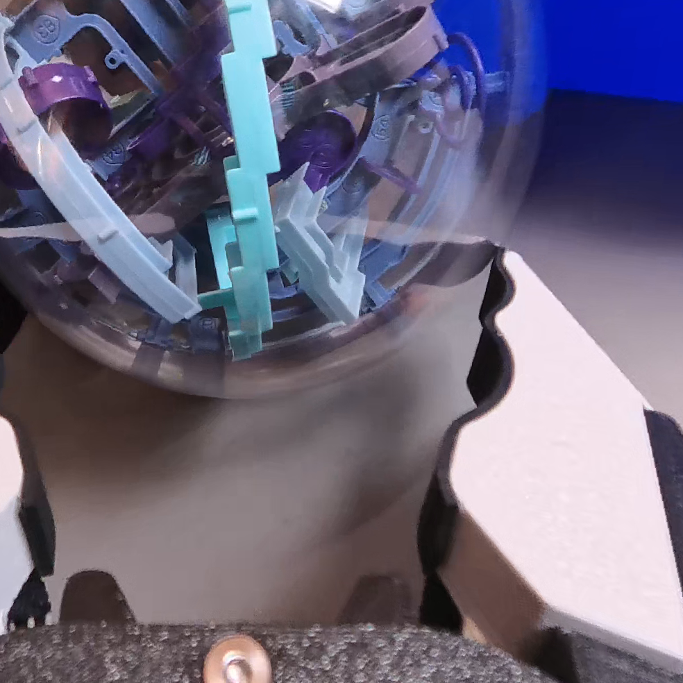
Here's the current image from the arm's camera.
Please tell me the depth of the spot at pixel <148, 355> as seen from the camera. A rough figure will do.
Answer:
13 centimeters
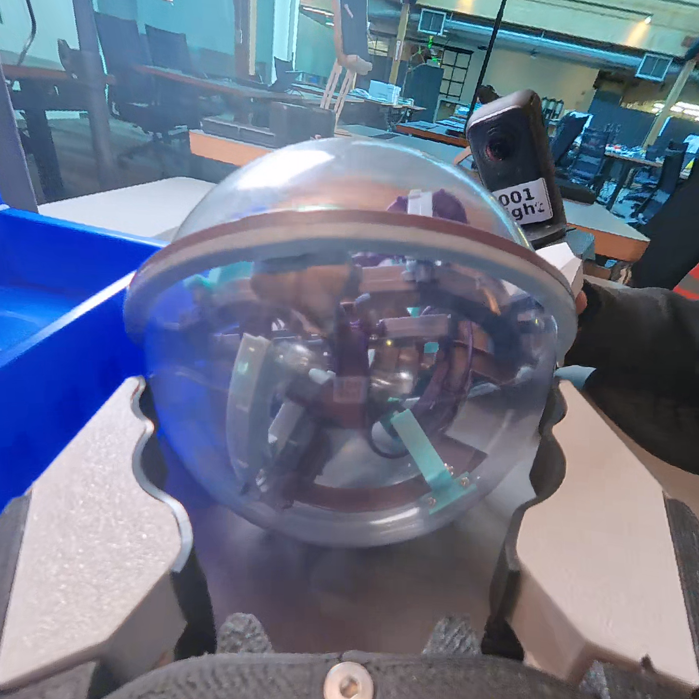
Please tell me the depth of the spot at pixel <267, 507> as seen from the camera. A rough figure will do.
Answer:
12 centimeters
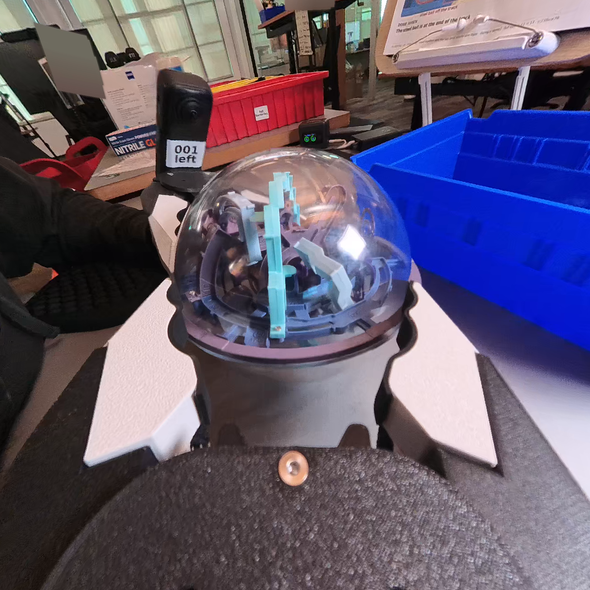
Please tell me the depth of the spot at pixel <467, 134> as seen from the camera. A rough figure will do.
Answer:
34 centimeters
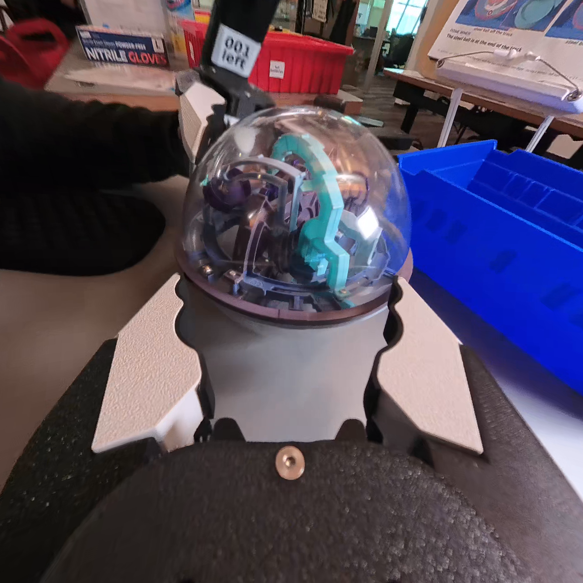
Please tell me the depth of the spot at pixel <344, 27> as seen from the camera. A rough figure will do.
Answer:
259 centimeters
